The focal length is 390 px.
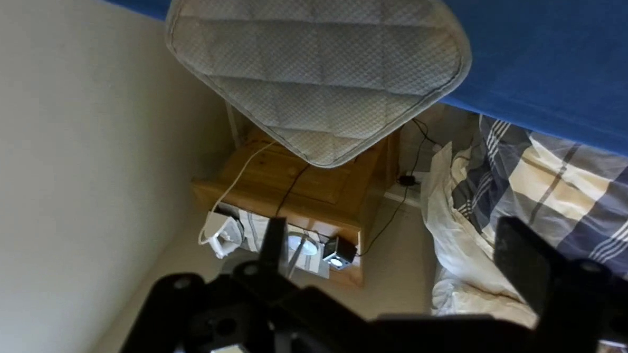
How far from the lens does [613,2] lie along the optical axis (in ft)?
1.081

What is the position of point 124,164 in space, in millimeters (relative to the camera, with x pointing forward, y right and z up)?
(1338, -650, 40)

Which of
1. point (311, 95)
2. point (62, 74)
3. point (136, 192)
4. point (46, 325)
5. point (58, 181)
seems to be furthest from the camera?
point (136, 192)

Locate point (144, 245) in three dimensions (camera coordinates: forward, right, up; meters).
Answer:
(1.588, -0.691, -0.284)

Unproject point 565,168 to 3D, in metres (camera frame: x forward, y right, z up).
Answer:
(0.690, 0.453, 0.015)

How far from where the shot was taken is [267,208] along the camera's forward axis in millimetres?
1360

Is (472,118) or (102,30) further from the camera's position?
(472,118)

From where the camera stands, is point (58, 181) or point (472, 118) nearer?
point (58, 181)

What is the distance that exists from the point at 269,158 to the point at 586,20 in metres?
1.238

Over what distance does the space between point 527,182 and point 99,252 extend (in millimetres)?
1340

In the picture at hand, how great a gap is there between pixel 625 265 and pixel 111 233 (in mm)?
1464

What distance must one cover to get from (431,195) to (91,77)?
3.471 ft

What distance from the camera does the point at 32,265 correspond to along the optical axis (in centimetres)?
112.4

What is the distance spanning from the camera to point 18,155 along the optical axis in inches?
38.86

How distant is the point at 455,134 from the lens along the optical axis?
1629 mm

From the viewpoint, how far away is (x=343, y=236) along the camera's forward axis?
51.47 inches

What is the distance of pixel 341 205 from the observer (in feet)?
4.402

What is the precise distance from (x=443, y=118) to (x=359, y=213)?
0.603 meters

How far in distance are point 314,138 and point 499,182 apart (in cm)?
61.9

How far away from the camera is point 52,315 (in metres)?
1.246

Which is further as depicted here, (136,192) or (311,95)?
(136,192)

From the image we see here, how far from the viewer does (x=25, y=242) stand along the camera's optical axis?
1.080 m

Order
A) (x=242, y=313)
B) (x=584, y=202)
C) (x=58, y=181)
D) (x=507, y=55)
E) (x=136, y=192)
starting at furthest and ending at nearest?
(x=136, y=192) → (x=58, y=181) → (x=584, y=202) → (x=507, y=55) → (x=242, y=313)
